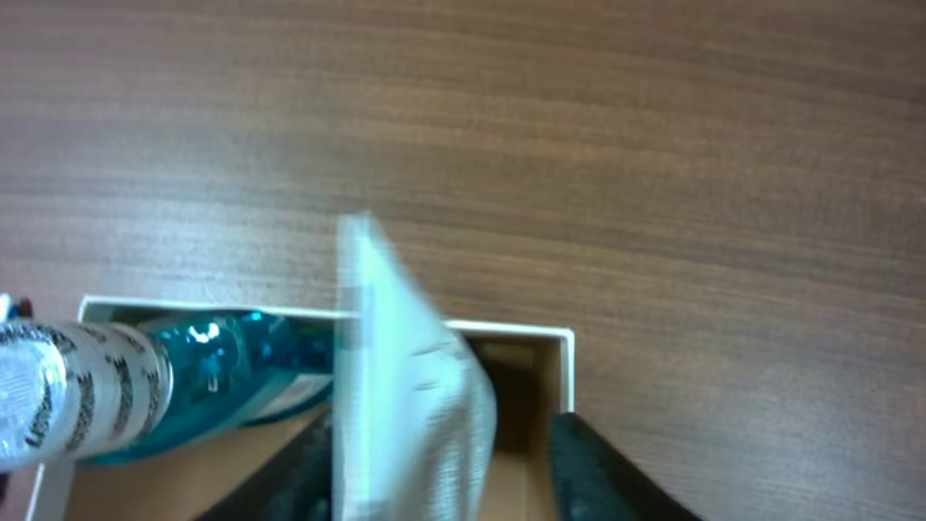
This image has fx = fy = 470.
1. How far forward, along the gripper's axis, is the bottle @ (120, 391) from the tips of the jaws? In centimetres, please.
1.4 cm more.
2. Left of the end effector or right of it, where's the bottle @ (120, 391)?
Pretty sure it's left.
